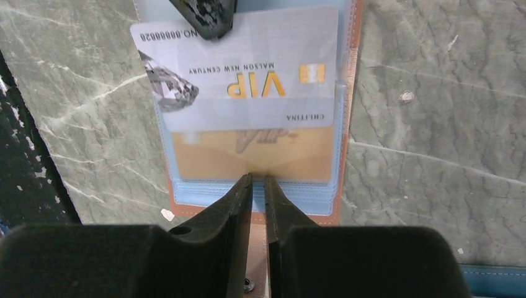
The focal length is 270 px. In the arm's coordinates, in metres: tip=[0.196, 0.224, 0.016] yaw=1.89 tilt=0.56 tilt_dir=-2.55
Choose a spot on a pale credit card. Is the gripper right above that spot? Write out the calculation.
Pale credit card: at (267, 65)
Spot straight below the gripper: (261, 173)
Offset right in the picture ≈ 0.006 m
Offset up in the picture ≈ 0.061 m
Picture right, in the arm's axes = (cos(yaw), sin(yaw)) = (cos(1.89), sin(1.89)) = (-0.314, 0.949)
Picture up, in the arm's axes = (-sin(yaw), cos(yaw)) = (-0.949, -0.314)
Move = offset right × picture right + offset up × picture up = 0.006 × (-0.314, 0.949) + 0.061 × (-0.949, -0.314) = (-0.060, -0.013) m
Target = tip + move = (0.196, 0.224) + (-0.060, -0.013) = (0.136, 0.211) m
Distance to move = √((-0.060)² + (-0.013)²) = 0.061 m
Lined up (within 0.02 m)? 0.061 ≥ 0.02, so no
